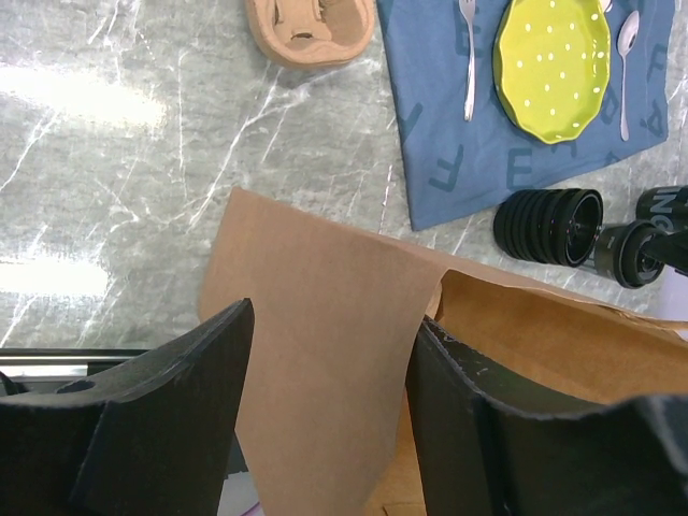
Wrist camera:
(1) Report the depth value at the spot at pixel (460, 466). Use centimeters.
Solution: 8 centimeters
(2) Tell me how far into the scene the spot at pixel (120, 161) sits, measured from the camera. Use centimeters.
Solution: 35 centimeters
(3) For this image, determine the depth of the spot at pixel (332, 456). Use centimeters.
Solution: 15 centimeters
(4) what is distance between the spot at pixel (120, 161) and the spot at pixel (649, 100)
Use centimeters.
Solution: 73 centimeters
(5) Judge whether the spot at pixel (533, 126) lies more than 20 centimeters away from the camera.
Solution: Yes
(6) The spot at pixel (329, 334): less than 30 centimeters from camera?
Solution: Yes
